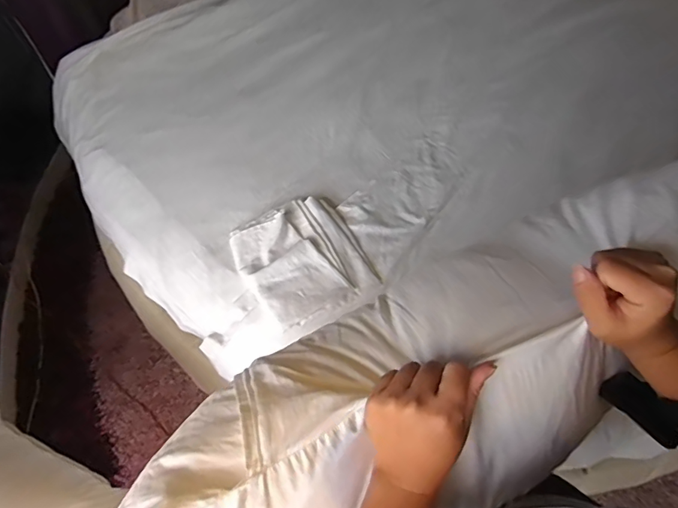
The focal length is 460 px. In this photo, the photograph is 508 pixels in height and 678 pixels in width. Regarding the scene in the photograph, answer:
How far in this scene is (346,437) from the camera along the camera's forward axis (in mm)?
383

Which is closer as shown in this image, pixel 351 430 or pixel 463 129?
pixel 351 430

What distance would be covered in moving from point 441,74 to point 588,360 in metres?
1.029

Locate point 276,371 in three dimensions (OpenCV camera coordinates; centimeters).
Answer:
(-6.1, 11.4, 44.7)

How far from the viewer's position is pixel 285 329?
33.74 inches

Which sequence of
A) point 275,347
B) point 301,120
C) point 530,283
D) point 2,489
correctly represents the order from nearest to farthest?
1. point 530,283
2. point 2,489
3. point 275,347
4. point 301,120

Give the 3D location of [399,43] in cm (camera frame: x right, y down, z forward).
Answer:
(17.1, -59.8, 130.8)

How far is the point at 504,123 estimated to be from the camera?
1185 mm

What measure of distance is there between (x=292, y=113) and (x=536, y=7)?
1.176 metres

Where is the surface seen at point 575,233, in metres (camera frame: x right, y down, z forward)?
(0.253, -0.022, 0.494)

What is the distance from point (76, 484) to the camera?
654 mm

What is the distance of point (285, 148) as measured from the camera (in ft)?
3.604

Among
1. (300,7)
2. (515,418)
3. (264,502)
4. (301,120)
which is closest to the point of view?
(264,502)

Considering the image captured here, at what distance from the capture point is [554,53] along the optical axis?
5.754 ft

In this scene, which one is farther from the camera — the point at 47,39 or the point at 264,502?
the point at 47,39

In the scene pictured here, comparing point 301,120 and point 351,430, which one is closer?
point 351,430

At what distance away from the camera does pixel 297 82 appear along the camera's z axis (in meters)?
1.194

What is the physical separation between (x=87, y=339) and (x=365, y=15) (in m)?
1.254

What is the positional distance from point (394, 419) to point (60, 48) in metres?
1.389

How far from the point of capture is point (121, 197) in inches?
39.89

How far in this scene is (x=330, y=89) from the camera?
47.13 inches

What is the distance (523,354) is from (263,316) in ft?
1.891

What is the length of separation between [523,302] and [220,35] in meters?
1.152
